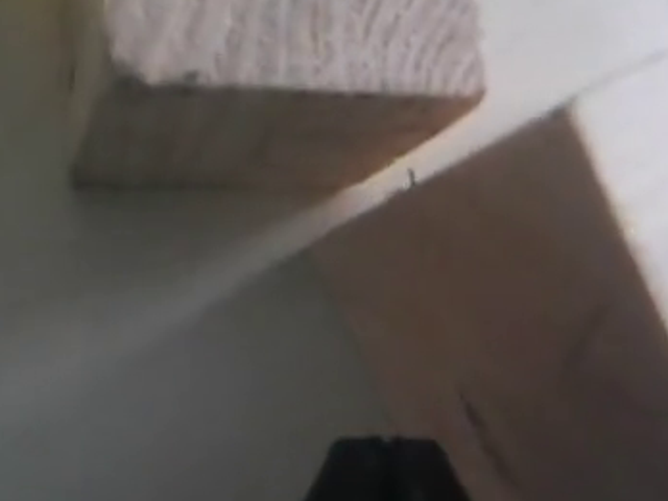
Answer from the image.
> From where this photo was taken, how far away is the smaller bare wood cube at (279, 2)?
11.5cm.
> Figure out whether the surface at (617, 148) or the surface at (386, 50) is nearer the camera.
The surface at (617, 148).
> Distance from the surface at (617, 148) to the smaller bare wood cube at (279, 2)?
4.5cm.
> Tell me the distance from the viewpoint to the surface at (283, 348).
16.1cm.
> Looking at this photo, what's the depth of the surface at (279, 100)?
11.8cm.
